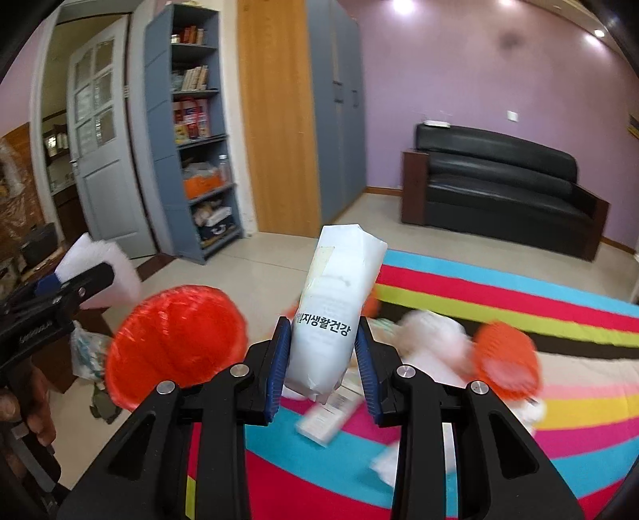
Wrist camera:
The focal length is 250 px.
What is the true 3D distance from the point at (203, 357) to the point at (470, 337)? 52.4 cm.
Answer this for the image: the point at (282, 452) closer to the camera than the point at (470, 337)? Yes.
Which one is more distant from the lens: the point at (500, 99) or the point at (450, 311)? The point at (500, 99).
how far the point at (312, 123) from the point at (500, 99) 183.8 cm.
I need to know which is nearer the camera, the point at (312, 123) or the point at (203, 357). The point at (203, 357).
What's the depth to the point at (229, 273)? 129.5 cm.
